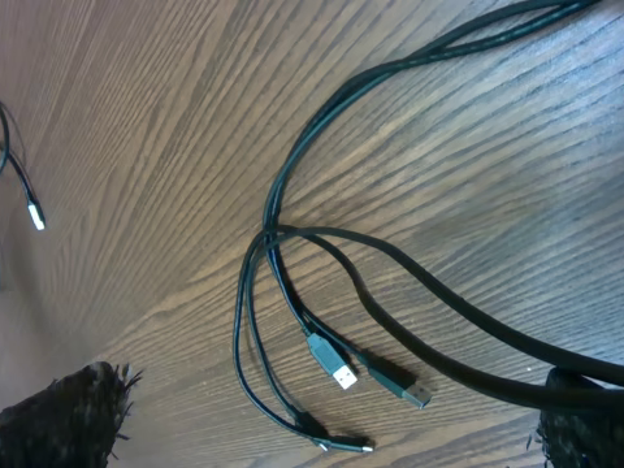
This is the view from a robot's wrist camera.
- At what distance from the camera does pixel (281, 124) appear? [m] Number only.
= 0.25
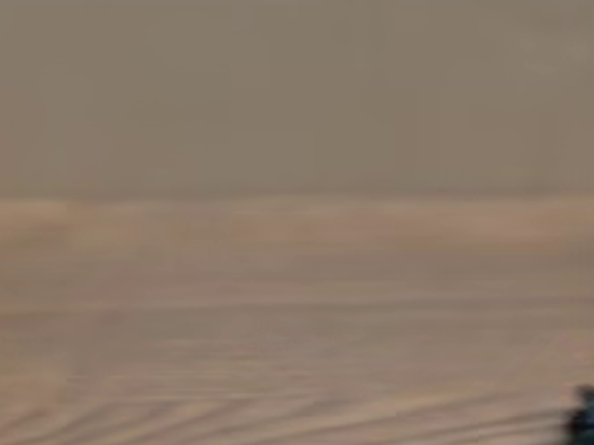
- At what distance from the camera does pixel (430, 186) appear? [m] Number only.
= 0.66
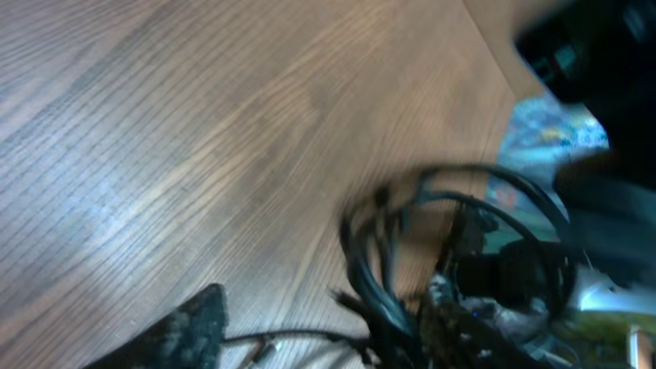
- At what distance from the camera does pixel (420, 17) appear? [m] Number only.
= 0.62
